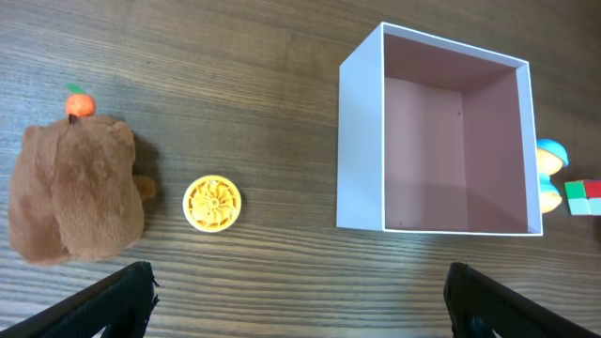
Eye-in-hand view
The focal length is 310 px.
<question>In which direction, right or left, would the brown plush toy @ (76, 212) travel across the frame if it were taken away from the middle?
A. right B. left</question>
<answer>B.</answer>
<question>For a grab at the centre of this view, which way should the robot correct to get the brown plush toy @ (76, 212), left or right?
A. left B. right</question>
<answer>A.</answer>
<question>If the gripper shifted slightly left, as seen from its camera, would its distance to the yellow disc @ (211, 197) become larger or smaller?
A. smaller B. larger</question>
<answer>A.</answer>
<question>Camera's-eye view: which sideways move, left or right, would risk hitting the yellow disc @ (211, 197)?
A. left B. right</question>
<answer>A.</answer>
